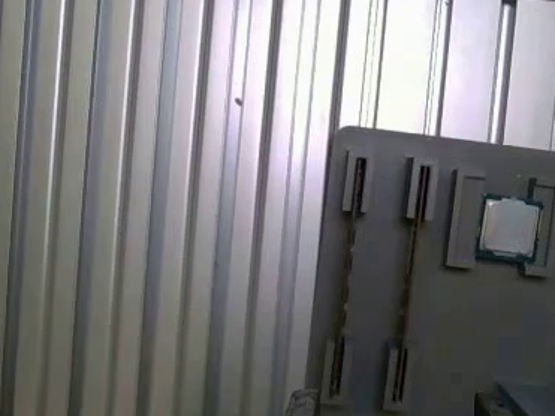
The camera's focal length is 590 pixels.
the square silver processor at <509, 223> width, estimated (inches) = 1.3
